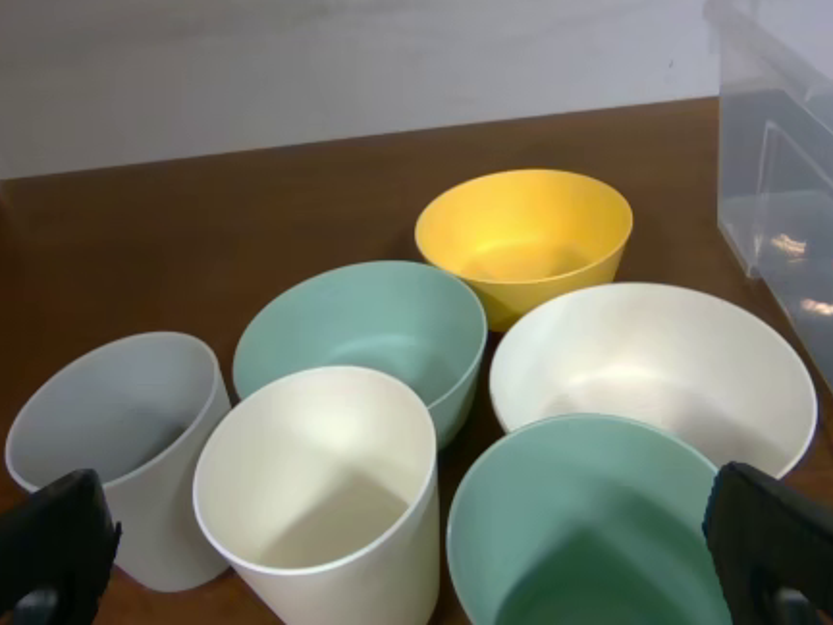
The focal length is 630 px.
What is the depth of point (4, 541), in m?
0.071
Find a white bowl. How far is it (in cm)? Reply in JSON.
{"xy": [639, 352], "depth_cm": 29.5}
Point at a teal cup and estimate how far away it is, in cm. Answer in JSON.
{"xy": [382, 315], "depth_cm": 34.5}
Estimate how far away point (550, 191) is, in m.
0.392
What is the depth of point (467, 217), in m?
0.394
